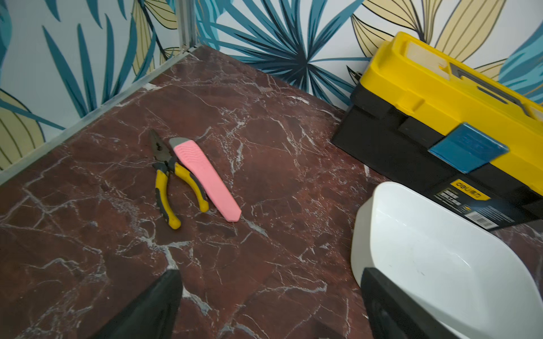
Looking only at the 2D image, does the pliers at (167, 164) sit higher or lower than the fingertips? higher
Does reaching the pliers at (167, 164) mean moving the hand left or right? left
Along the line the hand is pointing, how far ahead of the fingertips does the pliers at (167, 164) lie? 18.9 cm
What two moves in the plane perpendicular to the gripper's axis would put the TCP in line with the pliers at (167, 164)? left: 15.3 cm, down: 3.3 cm
